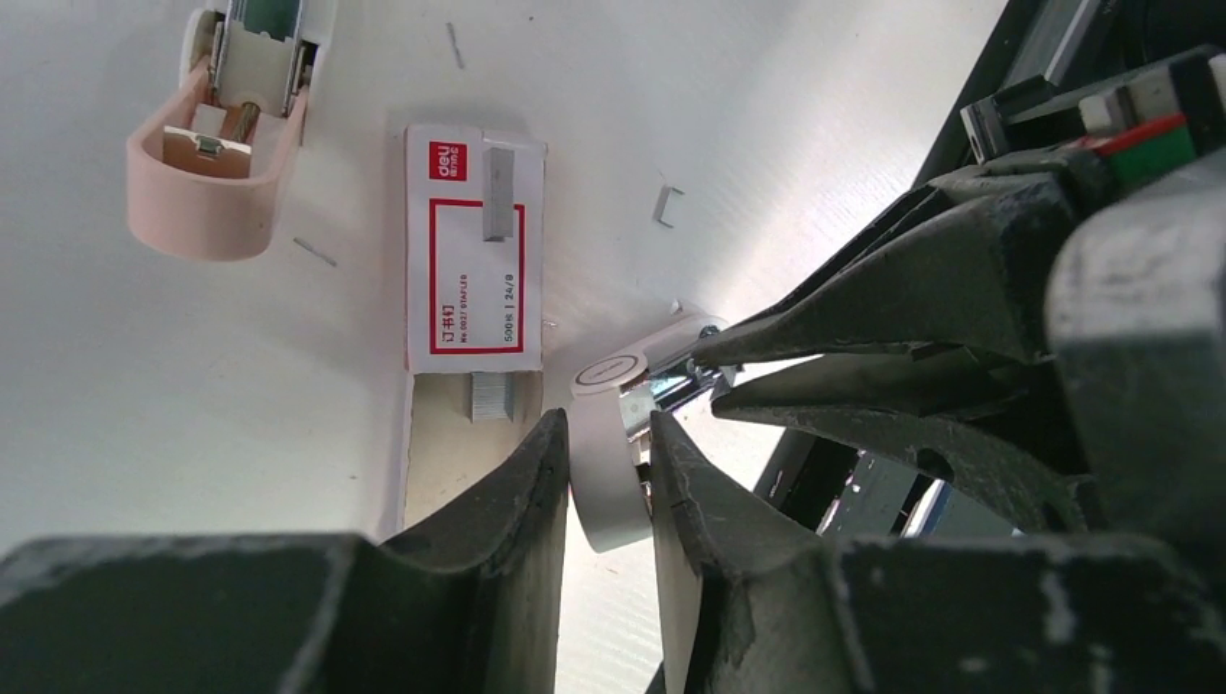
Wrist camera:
Ignore everything else; how wide is the box at (474,169)?
Answer: 3.7cm
longest dimension the box at (474,169)
Answer: 6.7cm
Tell me how far into the scene the box at (474,169) sits, measured from the camera.
Answer: 17.2cm
